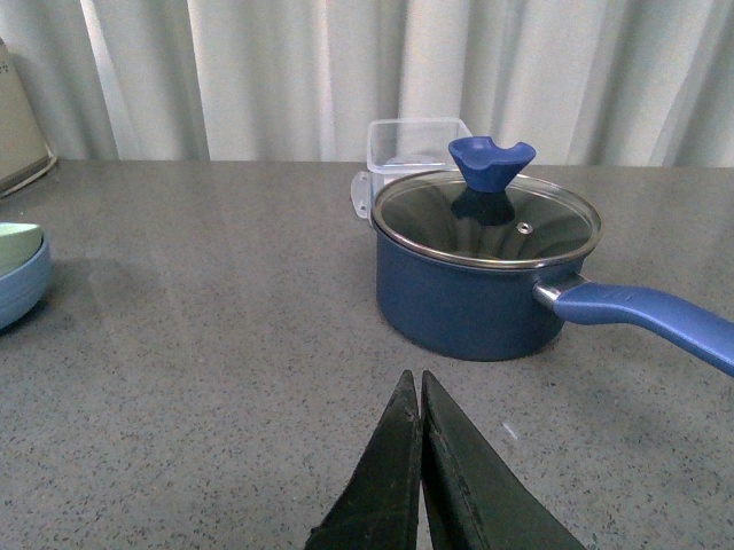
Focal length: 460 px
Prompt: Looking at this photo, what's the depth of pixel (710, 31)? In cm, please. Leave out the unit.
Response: 63.1

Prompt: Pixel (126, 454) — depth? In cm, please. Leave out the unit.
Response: 27.3

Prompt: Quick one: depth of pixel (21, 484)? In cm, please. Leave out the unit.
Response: 25.6

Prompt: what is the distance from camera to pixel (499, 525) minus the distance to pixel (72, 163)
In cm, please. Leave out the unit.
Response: -68.6

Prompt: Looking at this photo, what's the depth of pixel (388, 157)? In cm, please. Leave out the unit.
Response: 71.6

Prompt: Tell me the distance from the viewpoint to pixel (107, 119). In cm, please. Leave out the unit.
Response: 73.2

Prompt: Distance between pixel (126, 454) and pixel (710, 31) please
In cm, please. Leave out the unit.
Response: 84.8

